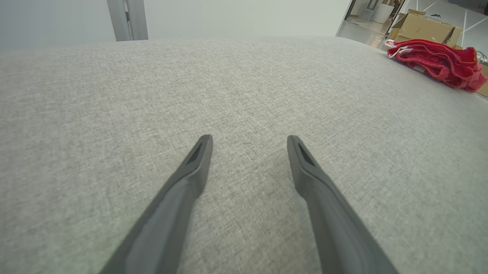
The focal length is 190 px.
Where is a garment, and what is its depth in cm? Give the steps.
Position in the image: (438, 63)
Edges: (432, 77), (440, 43)
Apparent size = sqrt((440 - 432)**2 + (77 - 43)**2) = 35 px
Physical size ~ 5.8 cm
Depth = focal length * physical size / apparent size = 190 * 5.8 / 35 = 31.5 cm
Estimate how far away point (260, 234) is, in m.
0.07
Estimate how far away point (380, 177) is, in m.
0.11
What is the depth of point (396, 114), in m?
0.17
